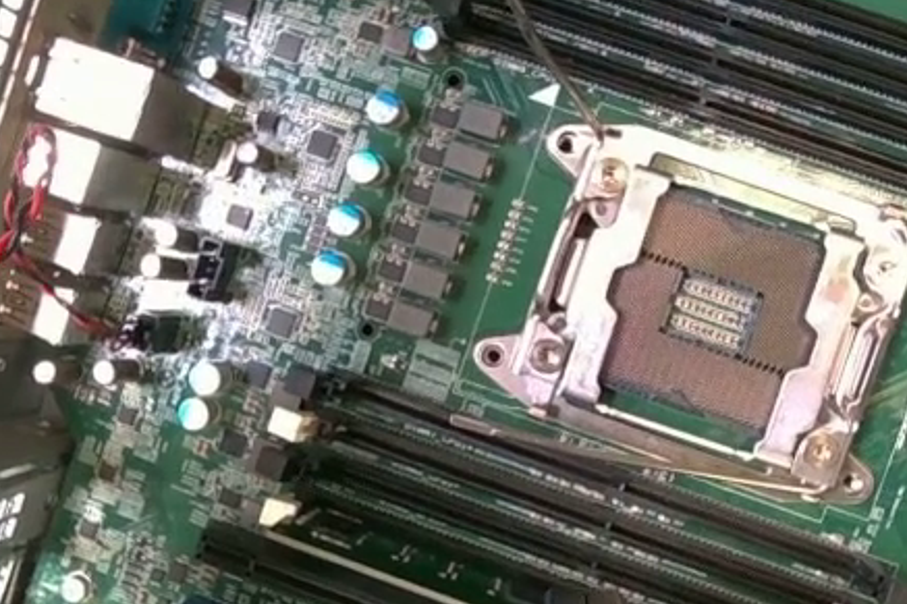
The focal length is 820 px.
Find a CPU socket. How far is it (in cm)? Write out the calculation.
Position in the image: (717, 312)
Edges: (551, 255), (876, 369)
Size in pixels = √((876 − 551)² + (369 − 255)²) = 344 px
Real size ≈ 8.3 cm
Depth = focal length × real size / size in pixels = 820 × 8.3 / 344 = 19.8 cm
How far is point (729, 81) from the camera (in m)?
0.199
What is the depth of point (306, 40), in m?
0.209
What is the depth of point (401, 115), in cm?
20.2
